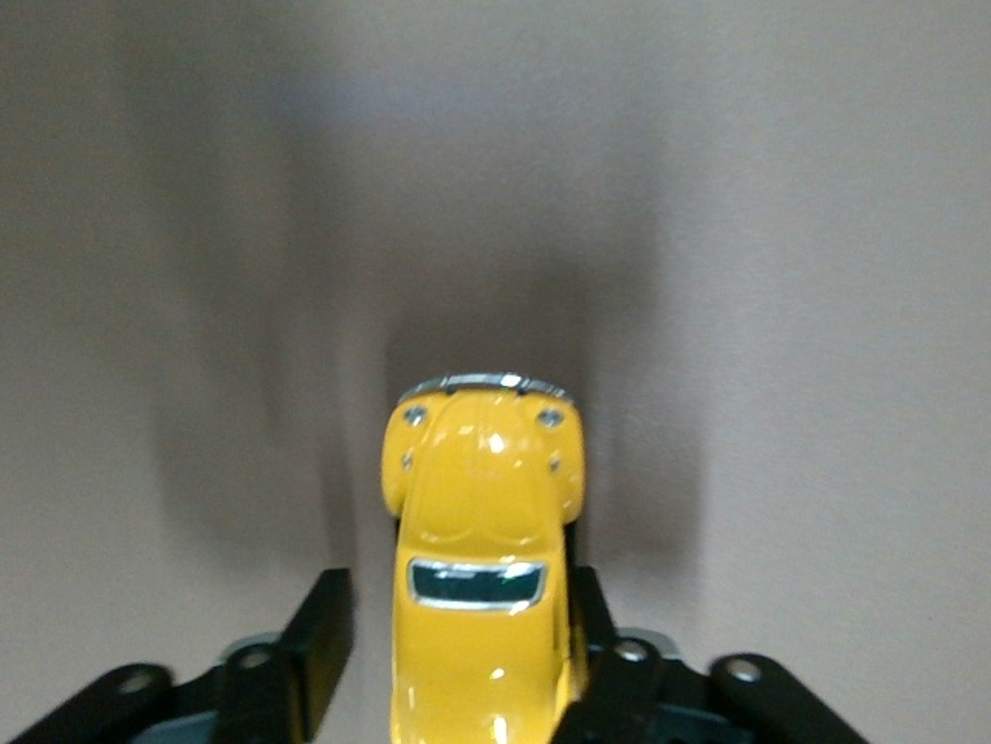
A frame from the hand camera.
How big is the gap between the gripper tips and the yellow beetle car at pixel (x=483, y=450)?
Around 2.3 in, I'd say.

